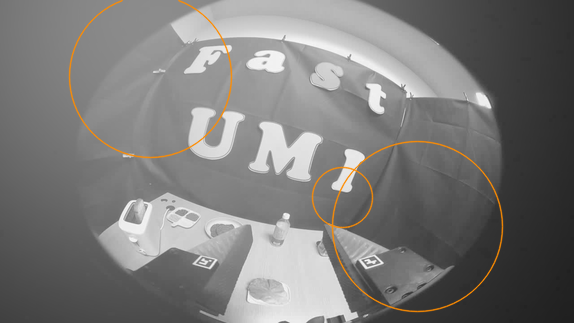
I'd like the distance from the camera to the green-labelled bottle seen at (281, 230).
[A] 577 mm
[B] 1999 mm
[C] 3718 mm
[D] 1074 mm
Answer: A
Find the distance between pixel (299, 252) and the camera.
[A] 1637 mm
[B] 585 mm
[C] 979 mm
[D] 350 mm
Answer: B
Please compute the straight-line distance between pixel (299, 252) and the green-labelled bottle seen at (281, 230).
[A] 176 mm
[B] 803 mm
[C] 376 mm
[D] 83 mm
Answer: A
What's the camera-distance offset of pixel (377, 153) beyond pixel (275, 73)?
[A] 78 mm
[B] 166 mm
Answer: B
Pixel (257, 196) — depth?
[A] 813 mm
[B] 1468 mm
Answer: A
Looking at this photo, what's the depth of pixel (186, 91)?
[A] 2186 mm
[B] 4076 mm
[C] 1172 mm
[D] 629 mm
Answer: D
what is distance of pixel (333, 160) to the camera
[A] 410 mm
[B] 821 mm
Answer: B
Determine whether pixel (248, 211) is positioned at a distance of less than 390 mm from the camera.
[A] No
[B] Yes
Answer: A
